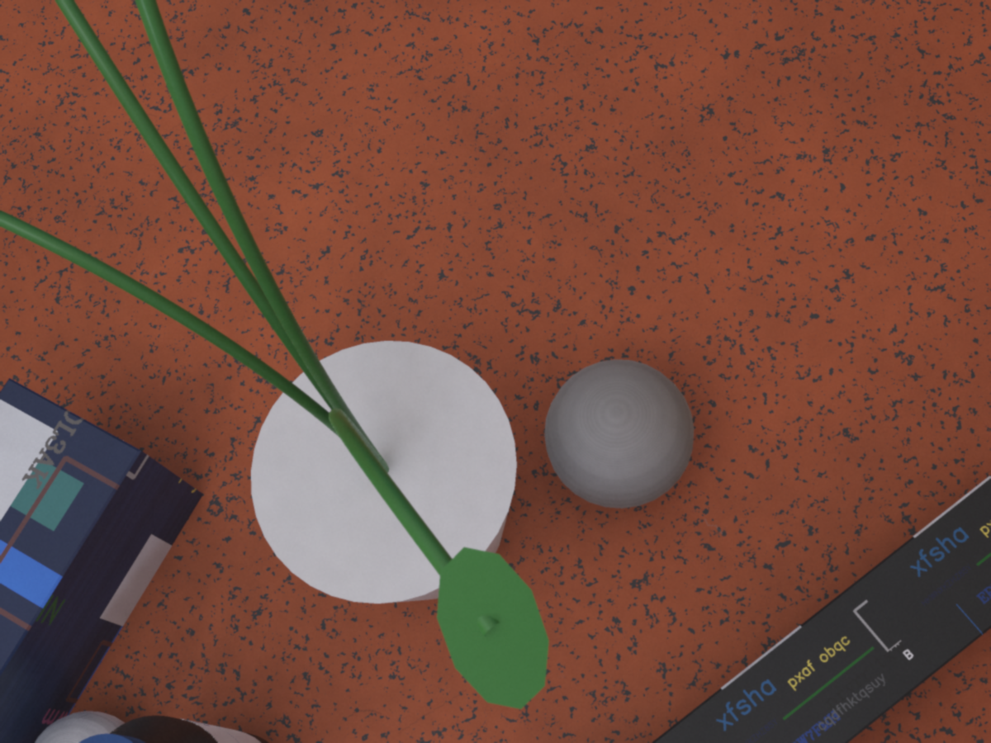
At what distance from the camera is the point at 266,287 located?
1.100 feet

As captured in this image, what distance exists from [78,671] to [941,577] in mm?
326

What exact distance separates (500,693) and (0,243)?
1.408 ft

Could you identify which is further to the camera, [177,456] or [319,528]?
[177,456]

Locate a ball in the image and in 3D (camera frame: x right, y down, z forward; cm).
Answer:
(619, 433), at (4.5, 2.2, 48.8)

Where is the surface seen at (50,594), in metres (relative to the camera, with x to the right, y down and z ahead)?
(-0.158, 0.079, 0.480)

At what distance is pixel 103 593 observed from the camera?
51.6 cm

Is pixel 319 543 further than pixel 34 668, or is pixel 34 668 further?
pixel 34 668

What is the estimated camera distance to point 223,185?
11.88 inches

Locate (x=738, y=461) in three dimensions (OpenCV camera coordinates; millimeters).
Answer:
(96, 36, 537)

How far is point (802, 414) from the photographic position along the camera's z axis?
1.770 ft

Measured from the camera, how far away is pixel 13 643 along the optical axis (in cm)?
47.5

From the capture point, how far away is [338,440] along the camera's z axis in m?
0.471

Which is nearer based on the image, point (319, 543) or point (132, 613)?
point (319, 543)

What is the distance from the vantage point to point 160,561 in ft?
1.805

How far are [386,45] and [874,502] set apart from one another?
29.5 cm

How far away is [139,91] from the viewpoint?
0.625 metres

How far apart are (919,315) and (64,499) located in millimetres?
339
